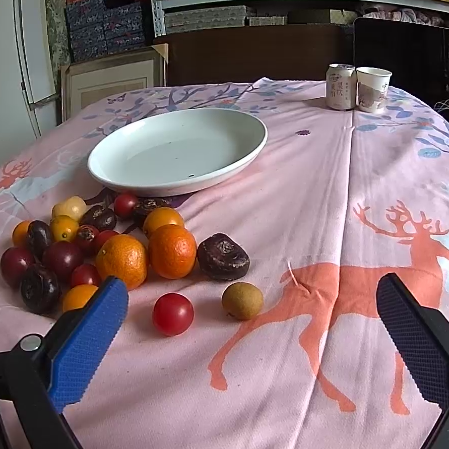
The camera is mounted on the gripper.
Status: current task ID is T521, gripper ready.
<question>Does the small brown fruit @ x=243, y=301 measure less than 1.4 cm from side to side?</question>
<answer>No</answer>
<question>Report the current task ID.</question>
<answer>The current task ID is T521.</answer>
<question>Now determine: the red tomato @ x=173, y=314 or the can @ x=341, y=87, which is farther from the camera?</question>
<answer>can</answer>
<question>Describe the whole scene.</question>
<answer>A table is covered with a pink cloth printed with orange deer and branches. An empty white oval plate sits behind a cluster of red, orange, yellow and dark brown fruits, with a can and a paper cup near the far edge. Two gripper fingers reach in from the sides, and framed items and stacked things are visible in the background.</answer>
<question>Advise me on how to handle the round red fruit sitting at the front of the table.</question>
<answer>Grip it gently to avoid bruising.</answer>
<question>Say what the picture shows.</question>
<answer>The picture shows a gripper over a table with assorted small fruits, an empty white plate, a can and a cup on a pink deer-patterned tablecloth.</answer>
